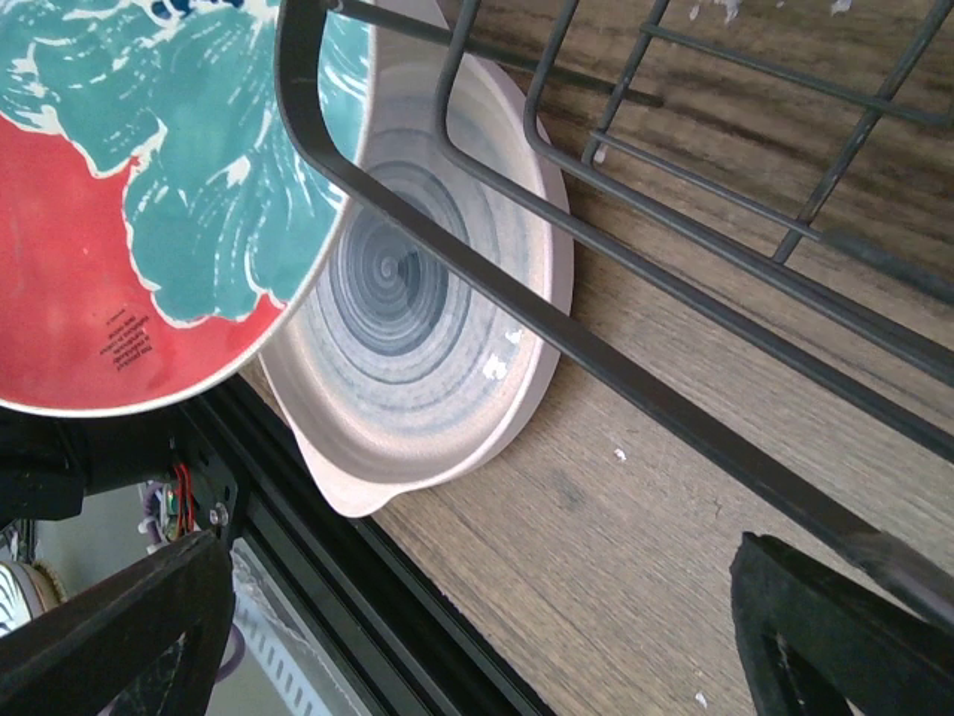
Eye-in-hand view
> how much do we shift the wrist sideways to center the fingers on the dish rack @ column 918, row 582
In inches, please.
right by 1.9 inches
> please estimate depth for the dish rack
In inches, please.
2.5 inches
